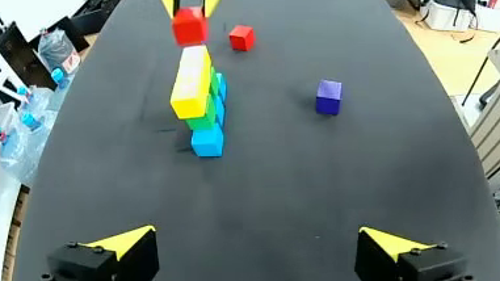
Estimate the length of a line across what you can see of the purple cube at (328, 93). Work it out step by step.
Physical span ≈ 4.2 cm
Endpoints: (327, 113), (330, 80)
Span in pixels = √((330 − 327)² + (113 − 80)²) = 33 px
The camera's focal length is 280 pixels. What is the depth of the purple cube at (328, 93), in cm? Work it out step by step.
Depth = focal length × physical span / span in pixels = 280 × 4.2 / 33 = 35.6 cm
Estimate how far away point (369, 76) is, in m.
0.381
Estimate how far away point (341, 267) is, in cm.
24.3
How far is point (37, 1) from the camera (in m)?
1.777
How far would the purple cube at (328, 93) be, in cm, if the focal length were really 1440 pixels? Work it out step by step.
Depth = focal length × physical span / span in pixels = 1440 × 4.2 / 33 = 183.3 cm
